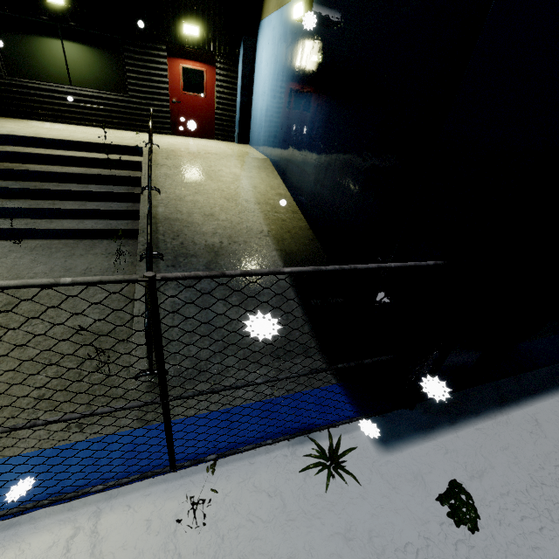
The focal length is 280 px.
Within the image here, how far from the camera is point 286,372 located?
3.67m

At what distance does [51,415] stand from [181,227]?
11.6 feet

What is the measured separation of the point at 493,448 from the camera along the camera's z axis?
3189mm

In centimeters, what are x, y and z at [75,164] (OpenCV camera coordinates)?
(-493, -278, 676)

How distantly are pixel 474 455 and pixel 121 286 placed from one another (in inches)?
213

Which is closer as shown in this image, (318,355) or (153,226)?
(318,355)

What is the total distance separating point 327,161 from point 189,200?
9.94 ft

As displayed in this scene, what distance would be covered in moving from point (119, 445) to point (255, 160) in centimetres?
771

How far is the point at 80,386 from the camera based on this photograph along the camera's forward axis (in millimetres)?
3105

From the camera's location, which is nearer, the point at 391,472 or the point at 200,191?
the point at 391,472

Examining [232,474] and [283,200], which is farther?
[283,200]

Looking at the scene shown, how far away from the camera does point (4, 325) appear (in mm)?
3672

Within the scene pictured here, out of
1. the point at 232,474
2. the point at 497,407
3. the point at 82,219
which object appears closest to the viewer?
the point at 232,474

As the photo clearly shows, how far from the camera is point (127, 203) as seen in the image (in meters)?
6.59

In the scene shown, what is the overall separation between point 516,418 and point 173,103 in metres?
11.7

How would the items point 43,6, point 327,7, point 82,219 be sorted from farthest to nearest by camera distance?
point 43,6 → point 82,219 → point 327,7

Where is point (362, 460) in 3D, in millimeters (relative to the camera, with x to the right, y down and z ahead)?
(860, 1869, 2883)

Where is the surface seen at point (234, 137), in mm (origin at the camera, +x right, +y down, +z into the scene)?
(-1687, -5324, 10484)

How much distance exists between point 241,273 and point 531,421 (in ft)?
14.3

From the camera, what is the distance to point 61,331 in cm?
372

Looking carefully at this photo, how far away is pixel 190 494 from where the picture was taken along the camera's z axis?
2.42 meters

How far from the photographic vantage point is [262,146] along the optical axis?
30.0 ft

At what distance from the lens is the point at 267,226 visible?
19.8 feet
